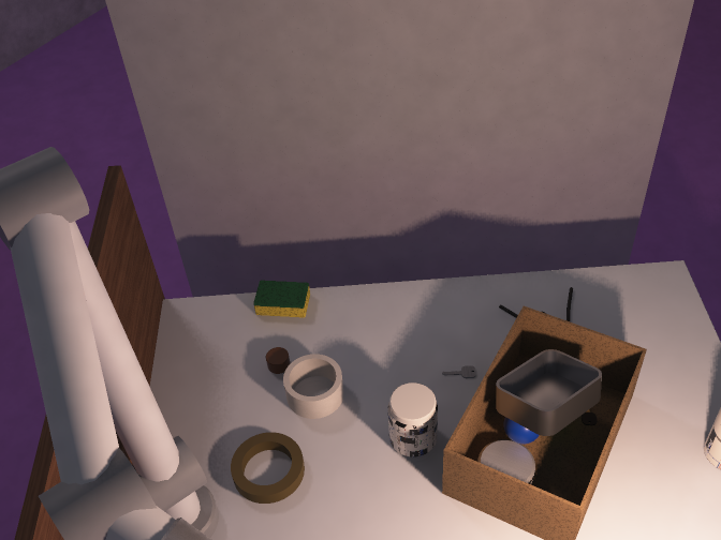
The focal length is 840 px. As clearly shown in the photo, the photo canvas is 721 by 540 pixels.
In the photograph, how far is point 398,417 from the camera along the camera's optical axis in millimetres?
1231

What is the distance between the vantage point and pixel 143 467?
42.96 inches

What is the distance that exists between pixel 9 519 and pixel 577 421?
53.14 inches

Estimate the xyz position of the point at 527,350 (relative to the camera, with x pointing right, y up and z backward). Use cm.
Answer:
(28.1, -13.6, -140.3)

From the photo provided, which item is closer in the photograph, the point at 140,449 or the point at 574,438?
the point at 140,449

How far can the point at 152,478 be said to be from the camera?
3.623ft

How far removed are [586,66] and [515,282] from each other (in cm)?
41.8

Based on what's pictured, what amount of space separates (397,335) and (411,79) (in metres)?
0.471

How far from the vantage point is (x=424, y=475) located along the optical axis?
1273 millimetres

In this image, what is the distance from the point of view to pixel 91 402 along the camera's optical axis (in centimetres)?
82.1

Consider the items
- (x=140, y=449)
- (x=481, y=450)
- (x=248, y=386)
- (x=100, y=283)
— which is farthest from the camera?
(x=248, y=386)

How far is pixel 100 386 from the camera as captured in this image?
2.739ft

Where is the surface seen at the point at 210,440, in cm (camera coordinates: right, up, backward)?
(-23.7, -27.1, -133.8)

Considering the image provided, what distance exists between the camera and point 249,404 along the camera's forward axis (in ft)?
4.535

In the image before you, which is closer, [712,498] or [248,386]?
[712,498]

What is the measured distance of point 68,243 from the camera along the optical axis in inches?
33.43

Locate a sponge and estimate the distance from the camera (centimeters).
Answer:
(282, 298), 149.9 centimeters

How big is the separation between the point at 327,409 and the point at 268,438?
0.106m
